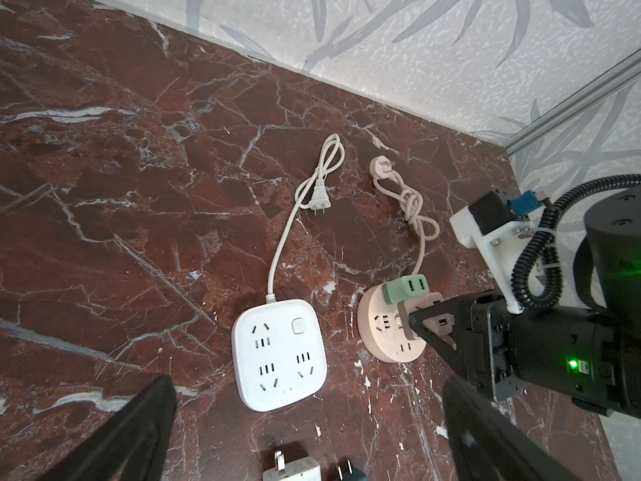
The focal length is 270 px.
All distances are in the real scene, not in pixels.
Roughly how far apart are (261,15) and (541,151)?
0.730m

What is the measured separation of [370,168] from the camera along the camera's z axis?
468 mm

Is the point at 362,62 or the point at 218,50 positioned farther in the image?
the point at 362,62

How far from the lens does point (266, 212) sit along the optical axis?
14.69 inches

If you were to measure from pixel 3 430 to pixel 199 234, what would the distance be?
21.7 cm

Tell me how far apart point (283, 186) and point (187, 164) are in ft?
0.430

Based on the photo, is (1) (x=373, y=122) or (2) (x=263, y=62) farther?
(1) (x=373, y=122)

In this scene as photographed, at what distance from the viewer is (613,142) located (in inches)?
23.38

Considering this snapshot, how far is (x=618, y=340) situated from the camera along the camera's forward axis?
0.164 metres

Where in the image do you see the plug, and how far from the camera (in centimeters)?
(424,306), 30.0 centimeters

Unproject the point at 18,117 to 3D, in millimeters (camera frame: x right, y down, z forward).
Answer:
(-329, -125, 282)

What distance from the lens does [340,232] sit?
415 millimetres

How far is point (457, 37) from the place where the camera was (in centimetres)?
50.5

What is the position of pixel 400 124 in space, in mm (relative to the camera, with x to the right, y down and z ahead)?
(166, -228, 573)

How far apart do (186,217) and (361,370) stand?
287mm

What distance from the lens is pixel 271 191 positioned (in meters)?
0.386

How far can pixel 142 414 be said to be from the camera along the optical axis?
0.243 feet

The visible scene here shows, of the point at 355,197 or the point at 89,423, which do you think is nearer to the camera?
the point at 89,423
